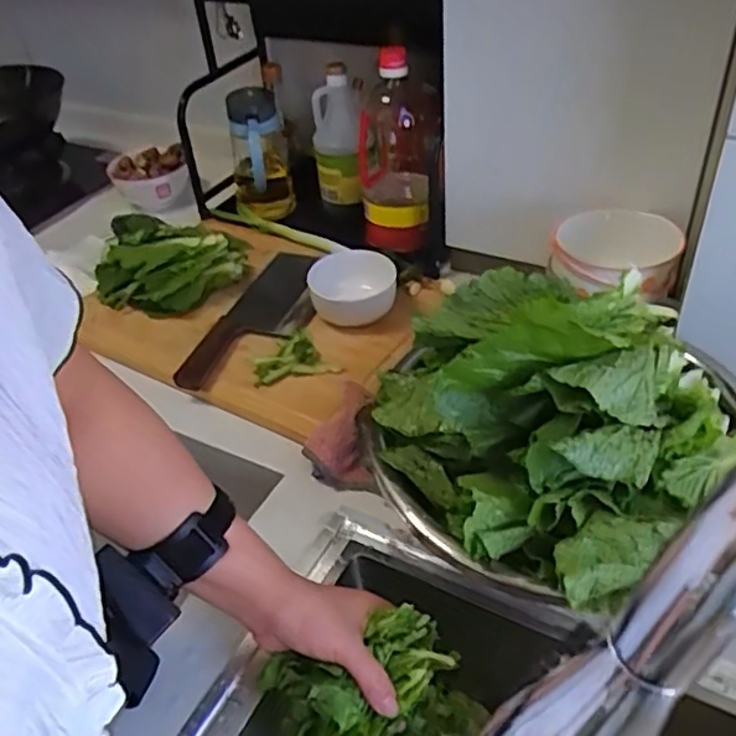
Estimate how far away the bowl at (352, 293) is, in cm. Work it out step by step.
Opposite edges: (307, 287), (396, 287)
Physical size ≈ 10.6 cm
Size in pixels = 396 − 307 = 89 px
Focal length ≈ 710 px
Distance from the camera = focal length × physical size ÷ size in pixels = 710 × 10.6 ÷ 89 = 84.6 cm
